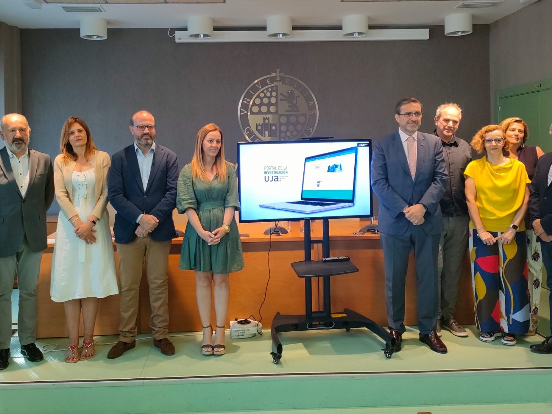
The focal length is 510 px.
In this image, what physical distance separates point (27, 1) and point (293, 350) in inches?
158

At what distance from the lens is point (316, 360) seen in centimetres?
322

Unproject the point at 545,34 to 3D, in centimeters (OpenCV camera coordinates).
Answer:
(260, -167, 510)

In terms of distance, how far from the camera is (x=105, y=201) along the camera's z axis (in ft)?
10.5

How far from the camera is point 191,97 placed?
19.8ft

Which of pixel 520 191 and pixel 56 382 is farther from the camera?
pixel 520 191

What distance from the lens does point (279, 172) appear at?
11.3ft

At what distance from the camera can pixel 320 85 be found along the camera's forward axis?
6.13 metres

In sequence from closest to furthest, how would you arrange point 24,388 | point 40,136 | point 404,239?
point 24,388 < point 404,239 < point 40,136

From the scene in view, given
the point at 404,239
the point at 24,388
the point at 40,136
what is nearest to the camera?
the point at 24,388

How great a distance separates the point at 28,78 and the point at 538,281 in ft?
18.2

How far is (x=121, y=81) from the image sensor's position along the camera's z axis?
19.5ft

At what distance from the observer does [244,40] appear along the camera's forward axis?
591 cm

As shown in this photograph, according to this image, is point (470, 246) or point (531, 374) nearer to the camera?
point (531, 374)

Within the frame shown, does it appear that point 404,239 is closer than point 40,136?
Yes

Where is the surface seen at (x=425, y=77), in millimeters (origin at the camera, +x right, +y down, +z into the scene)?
(1788, -1553, 6228)

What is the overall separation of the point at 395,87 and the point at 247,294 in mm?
3581

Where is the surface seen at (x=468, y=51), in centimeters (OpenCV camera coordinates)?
(229, -186, 624)

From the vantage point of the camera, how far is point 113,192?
10.4ft

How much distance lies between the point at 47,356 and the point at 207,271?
1194 millimetres

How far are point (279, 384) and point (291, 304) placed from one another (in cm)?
97

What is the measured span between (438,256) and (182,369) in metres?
1.96

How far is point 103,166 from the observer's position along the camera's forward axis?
3253mm
